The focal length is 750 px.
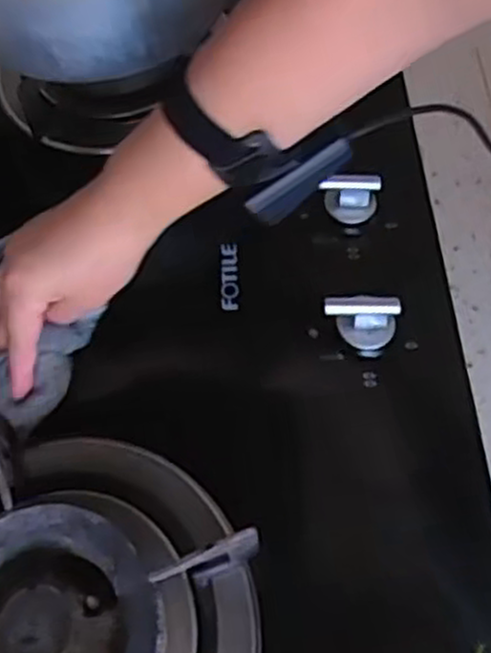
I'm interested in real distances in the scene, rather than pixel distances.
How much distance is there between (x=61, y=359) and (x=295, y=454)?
33.0cm

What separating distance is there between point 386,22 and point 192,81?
102 mm

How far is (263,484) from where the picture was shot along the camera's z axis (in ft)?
2.395

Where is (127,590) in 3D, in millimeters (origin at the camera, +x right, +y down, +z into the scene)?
(-57, 122, 385)

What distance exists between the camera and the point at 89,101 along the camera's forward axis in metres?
0.555

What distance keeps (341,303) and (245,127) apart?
13.8 centimetres

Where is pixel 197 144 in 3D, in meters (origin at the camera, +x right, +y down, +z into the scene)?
(-0.024, -0.091, 0.364)

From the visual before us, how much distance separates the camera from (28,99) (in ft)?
1.792

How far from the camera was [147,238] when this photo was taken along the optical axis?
0.413 meters

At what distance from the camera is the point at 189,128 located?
1.197ft

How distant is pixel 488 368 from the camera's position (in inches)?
18.96

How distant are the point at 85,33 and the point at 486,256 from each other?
12.05 inches

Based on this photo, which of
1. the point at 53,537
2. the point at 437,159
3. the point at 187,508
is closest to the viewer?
the point at 53,537

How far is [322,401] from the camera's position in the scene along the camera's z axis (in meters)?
0.735

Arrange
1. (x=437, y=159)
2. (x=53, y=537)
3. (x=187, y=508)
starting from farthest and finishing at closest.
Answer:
1. (x=437, y=159)
2. (x=187, y=508)
3. (x=53, y=537)

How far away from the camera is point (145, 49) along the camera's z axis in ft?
1.534

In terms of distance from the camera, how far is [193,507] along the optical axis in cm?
43.8

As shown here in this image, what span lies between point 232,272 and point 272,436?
26.1cm

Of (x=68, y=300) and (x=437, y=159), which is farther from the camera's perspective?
(x=437, y=159)

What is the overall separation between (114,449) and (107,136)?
0.804 feet

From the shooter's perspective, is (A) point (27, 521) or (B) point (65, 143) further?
(B) point (65, 143)

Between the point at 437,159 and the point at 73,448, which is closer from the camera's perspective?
the point at 73,448

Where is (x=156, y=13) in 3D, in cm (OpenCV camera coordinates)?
(-5.7, -19.8, 44.7)
